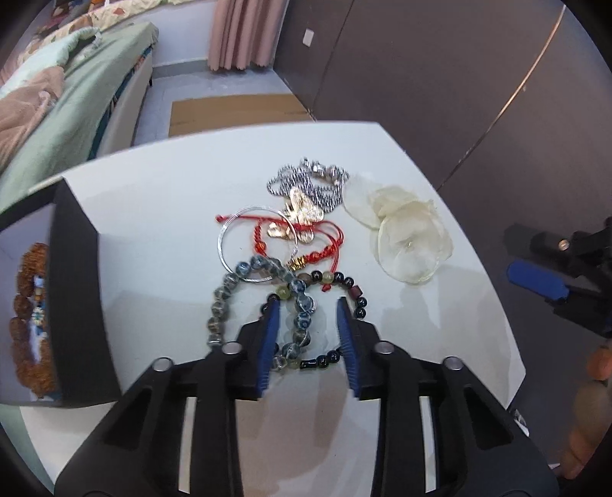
Seen from the camera, which is farther off, the white desk near (161, 214) or the pale organza pouch near (409, 237)?
=> Probably the pale organza pouch.
Find which of the spot at pixel (327, 166) and the spot at pixel (448, 287) lies farther from the camera.
=> The spot at pixel (327, 166) lies farther out.
What's the depth to the spot at pixel (289, 219)? No need to be exact.
=> About 0.17 m from the camera.
Work out which of the spot at pixel (363, 184) and the spot at pixel (235, 221) is closer to the camera.
=> The closer one is the spot at pixel (235, 221).
How far away from the viewer does the spot at pixel (420, 385) sit? No need to be exact.
=> 0.06 m from the camera.
